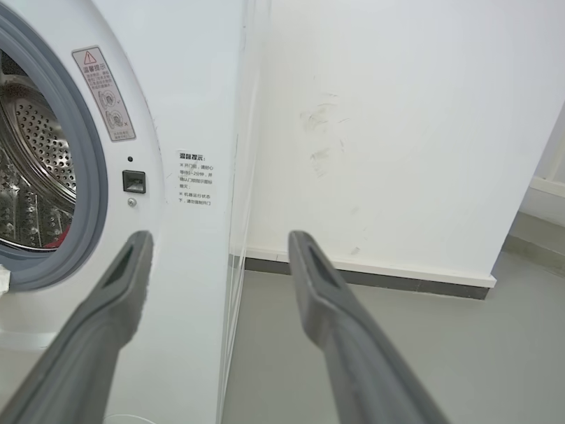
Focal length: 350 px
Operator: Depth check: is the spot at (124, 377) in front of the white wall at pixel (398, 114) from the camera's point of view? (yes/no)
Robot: yes
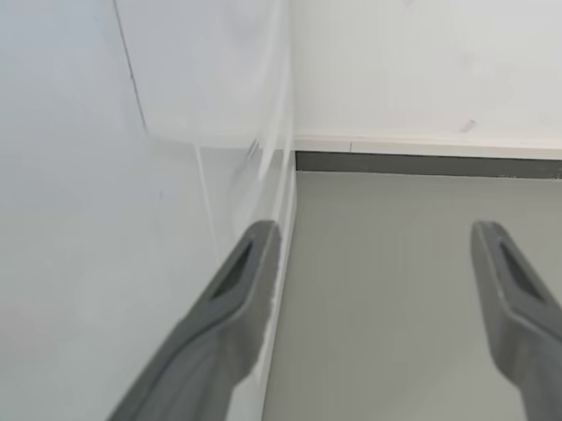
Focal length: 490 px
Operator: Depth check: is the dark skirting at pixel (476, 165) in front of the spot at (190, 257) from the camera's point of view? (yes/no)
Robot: no
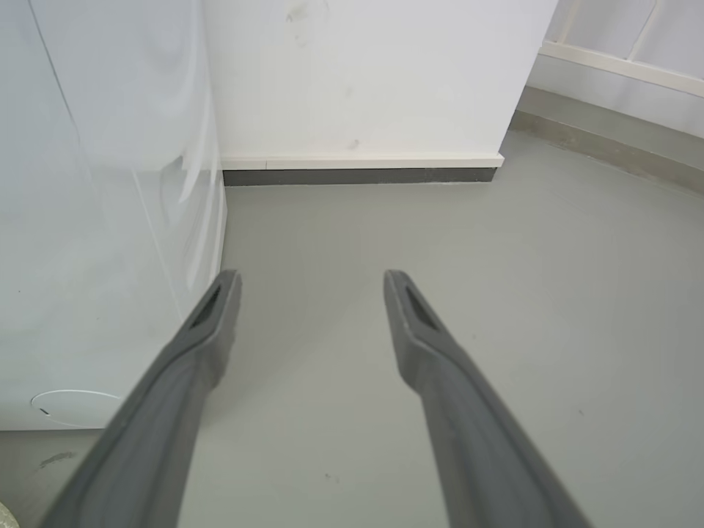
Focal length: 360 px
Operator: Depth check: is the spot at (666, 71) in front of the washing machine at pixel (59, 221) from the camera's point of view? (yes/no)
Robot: no
